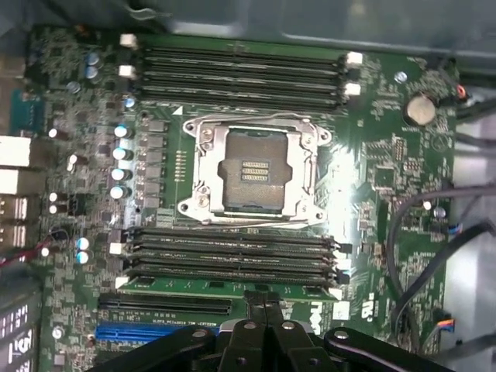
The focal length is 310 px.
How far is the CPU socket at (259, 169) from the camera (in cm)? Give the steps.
Actual size ≈ 8.4 cm
Edges: (194, 166), (315, 172)
Apparent size = √((315 − 194)² + (172 − 166)²) = 121 px
Depth = focal length × actual size ÷ apparent size = 310 × 8.4 ÷ 121 = 21.5 cm
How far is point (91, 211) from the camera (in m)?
0.212
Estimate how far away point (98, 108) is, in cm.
21.1
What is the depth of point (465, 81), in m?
0.223
